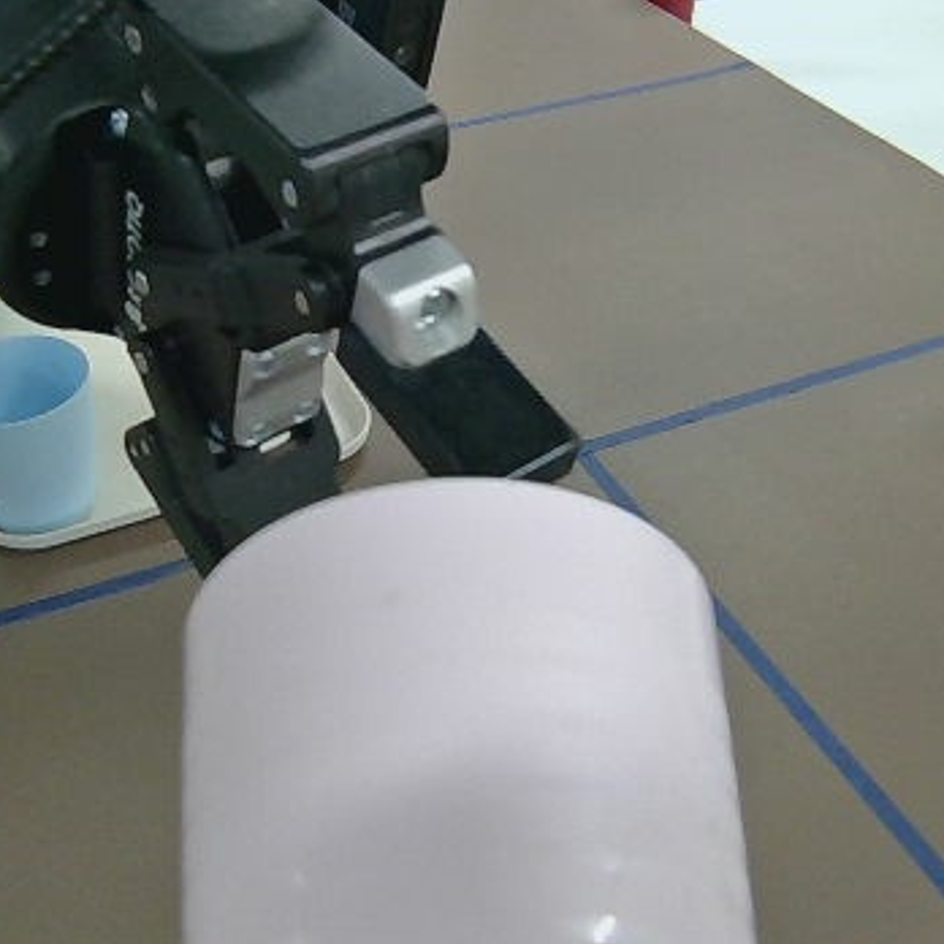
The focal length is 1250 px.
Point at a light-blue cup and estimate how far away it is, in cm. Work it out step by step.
Pixel: (14, 408)
Opposite edges: (6, 337), (26, 531)
Apparent size = √((26 - 6)² + (531 - 337)²) = 195 px
Physical size ≈ 10.2 cm
Distance = focal length · physical size / apparent size = 1250 · 10.2 / 195 = 65.4 cm
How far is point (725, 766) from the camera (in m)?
0.158
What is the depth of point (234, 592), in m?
0.163
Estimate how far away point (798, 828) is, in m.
0.501
